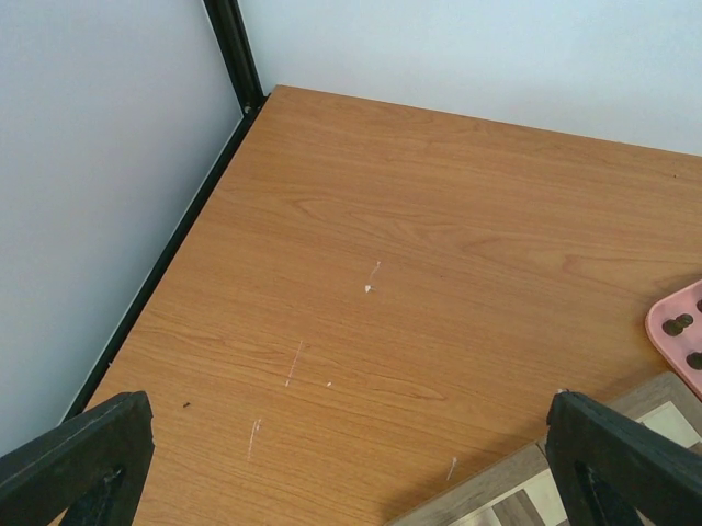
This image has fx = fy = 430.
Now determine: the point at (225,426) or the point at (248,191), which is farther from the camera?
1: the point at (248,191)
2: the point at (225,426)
1

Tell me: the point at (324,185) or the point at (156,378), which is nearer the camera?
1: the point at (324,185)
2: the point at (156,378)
2

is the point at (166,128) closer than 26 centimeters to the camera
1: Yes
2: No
2

